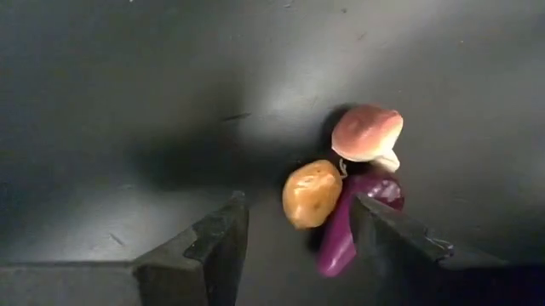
Query: I need the 3D location of the small tan mushroom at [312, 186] in the camera's coordinate frame (x right, y down, z forward). What is it in centimetres?
Result: (1.6, 1.3, 11.7)
Query: Measured from the gripper fingertips, where does the purple eggplant sit? Use centimetres and the camera axes x right, y down, z forward, and give x, y, z.
Result: (3.3, -0.7, 0.7)
